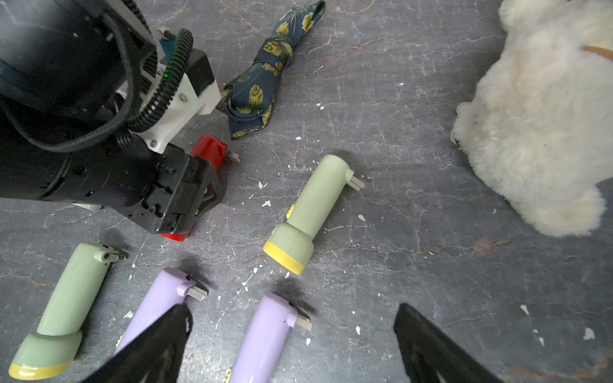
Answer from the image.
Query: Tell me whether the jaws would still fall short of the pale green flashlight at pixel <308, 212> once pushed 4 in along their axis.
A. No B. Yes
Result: B
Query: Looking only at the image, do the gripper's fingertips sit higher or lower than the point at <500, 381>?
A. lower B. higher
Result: B
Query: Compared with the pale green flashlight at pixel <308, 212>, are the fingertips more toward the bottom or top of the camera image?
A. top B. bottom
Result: B
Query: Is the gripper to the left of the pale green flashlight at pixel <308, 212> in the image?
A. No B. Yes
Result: B
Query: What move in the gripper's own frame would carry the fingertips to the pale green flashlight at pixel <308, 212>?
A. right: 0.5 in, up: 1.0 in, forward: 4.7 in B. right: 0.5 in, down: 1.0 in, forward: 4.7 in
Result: B
